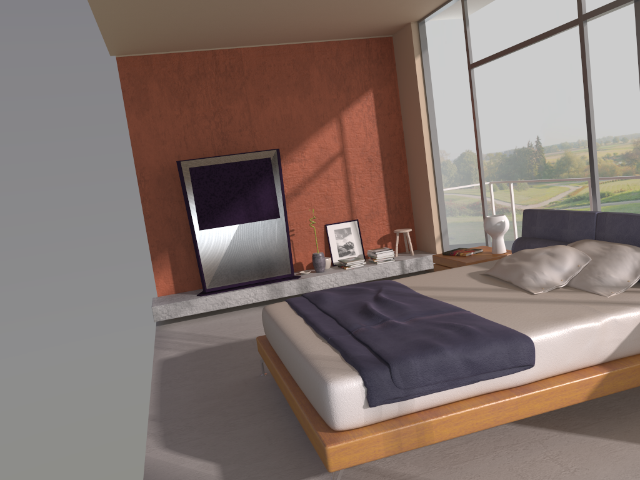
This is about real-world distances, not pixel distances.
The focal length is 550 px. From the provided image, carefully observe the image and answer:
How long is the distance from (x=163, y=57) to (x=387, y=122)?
2936 mm

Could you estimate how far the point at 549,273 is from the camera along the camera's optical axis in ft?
11.7

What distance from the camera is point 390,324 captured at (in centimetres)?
309

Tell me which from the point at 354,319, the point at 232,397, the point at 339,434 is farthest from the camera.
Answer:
the point at 232,397

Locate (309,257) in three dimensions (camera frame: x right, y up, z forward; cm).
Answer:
(-14, -23, 726)

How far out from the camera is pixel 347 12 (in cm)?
596

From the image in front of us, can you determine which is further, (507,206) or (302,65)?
(507,206)

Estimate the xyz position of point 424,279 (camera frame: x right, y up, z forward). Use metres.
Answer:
(0.81, -0.31, 4.34)

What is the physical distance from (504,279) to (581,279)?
52cm

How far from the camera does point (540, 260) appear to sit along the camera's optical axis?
3683 millimetres

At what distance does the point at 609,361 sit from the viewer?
2.93 metres

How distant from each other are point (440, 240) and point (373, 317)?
4.06m

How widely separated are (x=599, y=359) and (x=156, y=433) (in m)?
2.65

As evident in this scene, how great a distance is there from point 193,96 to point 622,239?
4973 millimetres

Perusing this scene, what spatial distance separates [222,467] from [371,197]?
4927 millimetres

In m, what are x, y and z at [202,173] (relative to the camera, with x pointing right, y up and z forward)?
(-1.36, 0.77, 6.42)

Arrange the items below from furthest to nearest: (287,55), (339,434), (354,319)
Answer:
(287,55), (354,319), (339,434)

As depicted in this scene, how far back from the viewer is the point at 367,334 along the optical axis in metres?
3.00

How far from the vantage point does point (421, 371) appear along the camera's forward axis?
2.57 metres

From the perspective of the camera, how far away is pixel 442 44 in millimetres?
22840

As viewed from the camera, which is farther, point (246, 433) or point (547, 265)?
point (547, 265)

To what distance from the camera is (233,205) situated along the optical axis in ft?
21.4

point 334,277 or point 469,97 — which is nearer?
point 334,277
